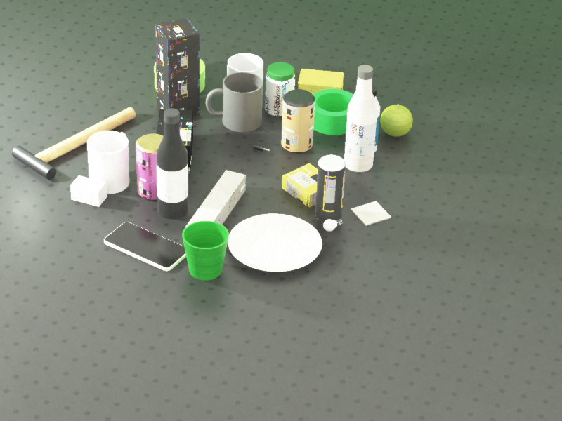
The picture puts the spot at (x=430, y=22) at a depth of three hundred sixty-nine centimetres.
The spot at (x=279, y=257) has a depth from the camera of two hundred ninety-five centimetres.
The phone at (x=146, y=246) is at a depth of two hundred ninety-five centimetres.
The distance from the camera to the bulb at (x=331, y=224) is three hundred one centimetres.
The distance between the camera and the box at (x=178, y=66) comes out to three hundred twenty-four centimetres.
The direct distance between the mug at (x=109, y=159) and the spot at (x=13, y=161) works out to twenty-five centimetres.
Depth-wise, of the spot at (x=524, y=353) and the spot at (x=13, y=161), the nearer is the spot at (x=524, y=353).
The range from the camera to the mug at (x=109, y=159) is three hundred five centimetres.
